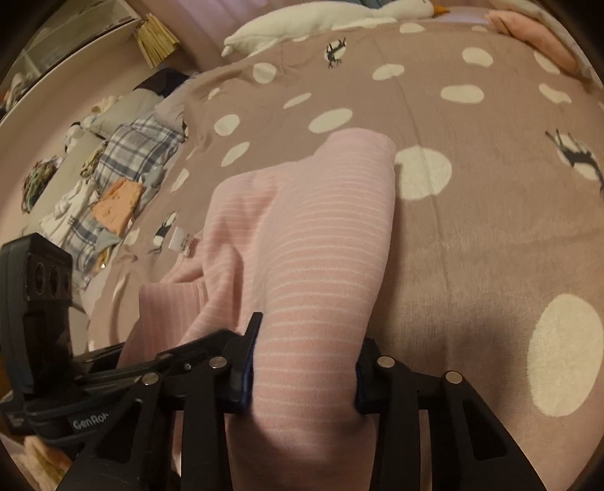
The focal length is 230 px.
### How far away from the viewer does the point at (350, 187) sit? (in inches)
~4.8in

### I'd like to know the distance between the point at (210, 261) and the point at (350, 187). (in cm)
~10.4cm

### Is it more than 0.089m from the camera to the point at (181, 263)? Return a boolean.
true

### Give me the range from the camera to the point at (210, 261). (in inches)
~6.1in

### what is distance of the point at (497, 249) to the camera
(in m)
~0.102m

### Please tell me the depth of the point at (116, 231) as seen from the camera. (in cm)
~53.0cm

